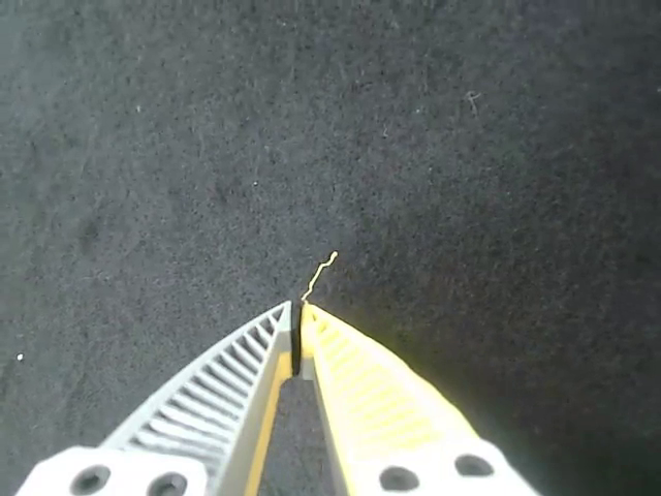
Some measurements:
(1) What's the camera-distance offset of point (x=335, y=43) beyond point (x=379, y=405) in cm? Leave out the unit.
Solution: 5
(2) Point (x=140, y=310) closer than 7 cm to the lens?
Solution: Nope
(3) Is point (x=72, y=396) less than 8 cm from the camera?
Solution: Nope
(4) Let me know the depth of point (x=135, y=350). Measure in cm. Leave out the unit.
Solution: 16
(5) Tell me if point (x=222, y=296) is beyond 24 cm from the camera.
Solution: Nope
